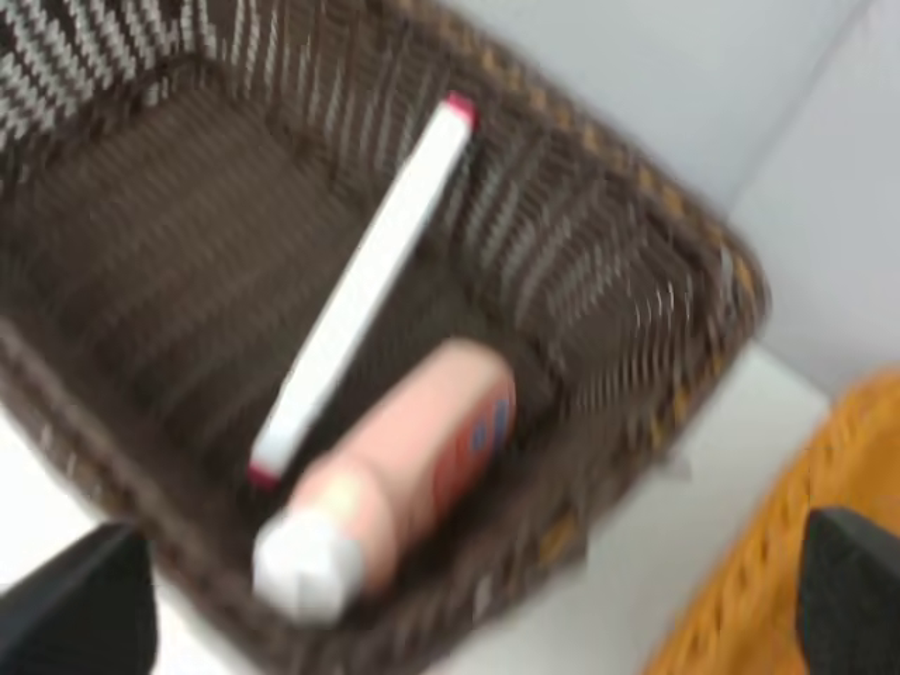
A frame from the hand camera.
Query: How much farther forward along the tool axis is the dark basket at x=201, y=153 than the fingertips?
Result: 0.349 meters.
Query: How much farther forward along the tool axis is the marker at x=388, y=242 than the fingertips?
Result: 0.255 meters.
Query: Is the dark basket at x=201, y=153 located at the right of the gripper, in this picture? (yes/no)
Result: No.
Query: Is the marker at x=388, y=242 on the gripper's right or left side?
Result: Left.
